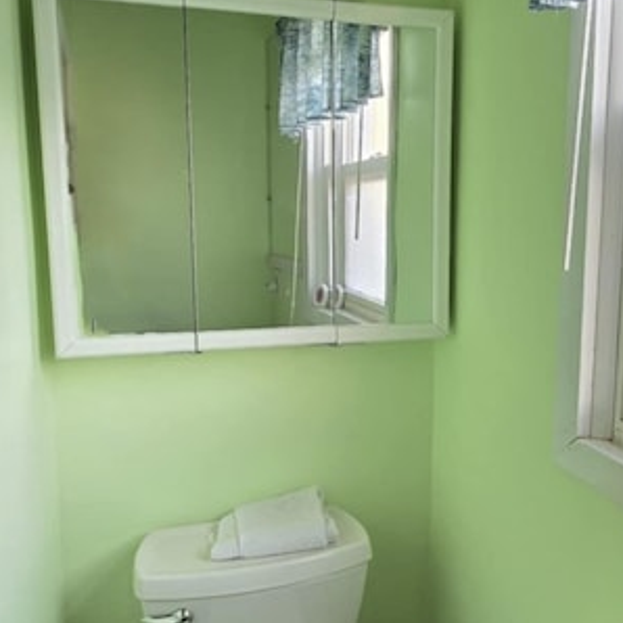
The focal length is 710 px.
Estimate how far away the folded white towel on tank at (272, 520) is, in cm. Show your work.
Edge pixels: (210, 546), (334, 522)
Actual span ≈ 26.6 cm
Span in the image = sqrt((334 - 210)^2 + (546 - 522)^2) = 126 px
Depth = focal length * actual span / span in the image = 710 * 26.6 / 126 = 149.9 cm
